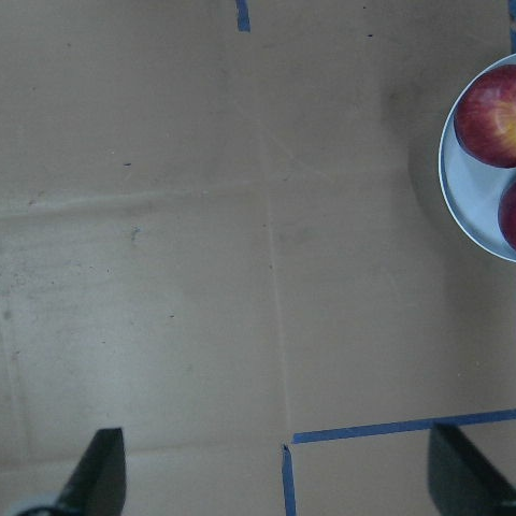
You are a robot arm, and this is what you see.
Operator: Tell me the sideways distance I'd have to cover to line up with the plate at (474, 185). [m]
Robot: 0.197 m to the right
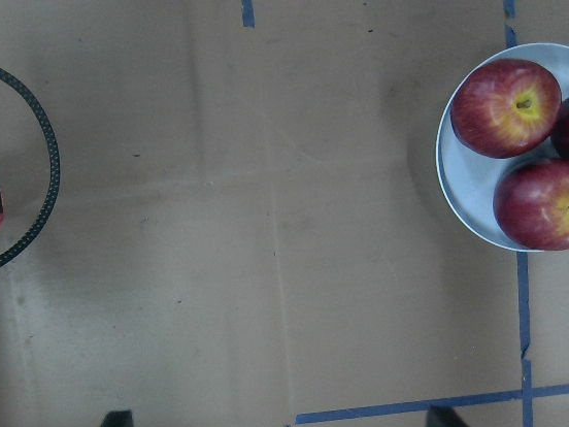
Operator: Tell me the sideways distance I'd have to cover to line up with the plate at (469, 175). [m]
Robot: 0.196 m to the right
